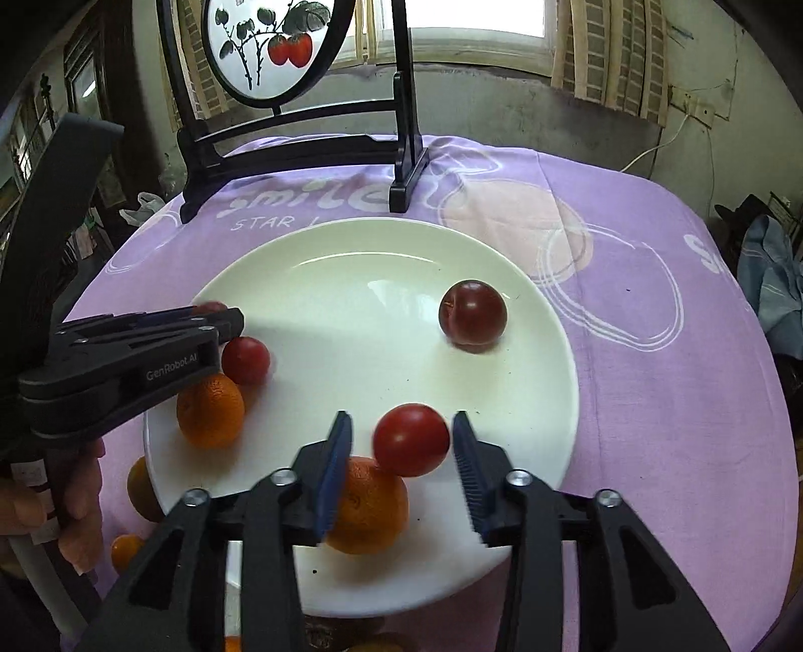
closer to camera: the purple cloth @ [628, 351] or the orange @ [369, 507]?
The orange is closer.
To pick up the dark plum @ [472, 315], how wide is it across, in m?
Something like 0.040 m.
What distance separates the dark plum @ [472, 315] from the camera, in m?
0.167 m.
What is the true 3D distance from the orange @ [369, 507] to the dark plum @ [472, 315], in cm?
Just about 11.2 cm.
